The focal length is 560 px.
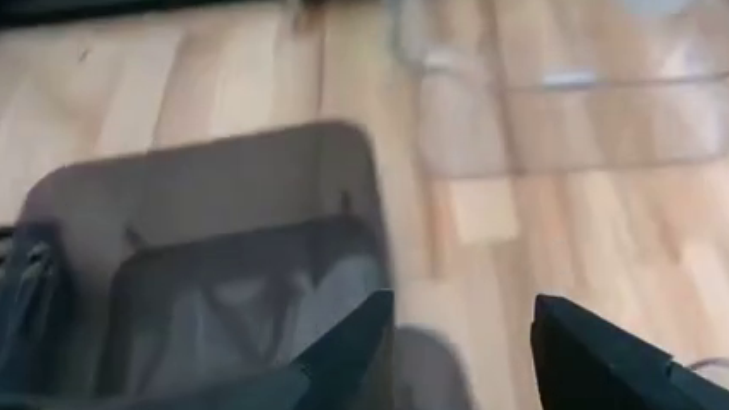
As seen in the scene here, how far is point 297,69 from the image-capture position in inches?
19.34

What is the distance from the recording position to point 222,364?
13.28 inches

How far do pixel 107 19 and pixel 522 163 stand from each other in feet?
1.426

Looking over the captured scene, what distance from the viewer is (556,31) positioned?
1.562 ft

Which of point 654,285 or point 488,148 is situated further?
point 488,148

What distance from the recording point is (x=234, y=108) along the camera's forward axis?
18.57 inches

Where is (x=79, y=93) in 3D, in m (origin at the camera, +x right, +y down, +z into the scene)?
(-0.245, -0.097, 0.510)

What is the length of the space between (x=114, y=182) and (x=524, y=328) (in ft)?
0.853

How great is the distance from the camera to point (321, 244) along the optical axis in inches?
14.91

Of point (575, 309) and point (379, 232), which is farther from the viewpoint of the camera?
point (379, 232)

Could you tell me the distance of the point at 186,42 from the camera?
0.535m

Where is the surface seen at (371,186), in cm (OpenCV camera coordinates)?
(0.5, -1.2, 36.5)

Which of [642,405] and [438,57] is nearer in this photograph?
[642,405]

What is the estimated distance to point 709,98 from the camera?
1.081 ft

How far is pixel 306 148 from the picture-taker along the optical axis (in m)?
0.347

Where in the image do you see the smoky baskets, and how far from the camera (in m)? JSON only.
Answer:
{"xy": [199, 282], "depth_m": 0.375}

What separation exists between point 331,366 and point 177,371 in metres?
0.296

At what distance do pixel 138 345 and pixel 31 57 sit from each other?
34.5 centimetres
